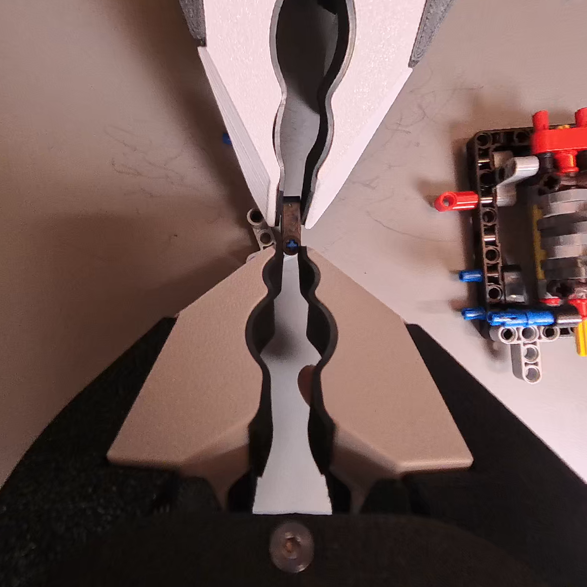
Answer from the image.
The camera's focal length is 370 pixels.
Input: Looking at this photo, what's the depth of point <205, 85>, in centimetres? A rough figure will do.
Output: Approx. 17cm
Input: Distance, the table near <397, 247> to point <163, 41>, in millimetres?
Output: Approx. 146mm
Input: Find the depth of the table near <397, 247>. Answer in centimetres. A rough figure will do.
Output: Approx. 17cm
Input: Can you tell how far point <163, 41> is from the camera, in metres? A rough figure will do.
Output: Approx. 0.17m
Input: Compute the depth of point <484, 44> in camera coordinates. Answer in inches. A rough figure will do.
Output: Approx. 7in
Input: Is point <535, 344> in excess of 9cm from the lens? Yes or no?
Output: Yes
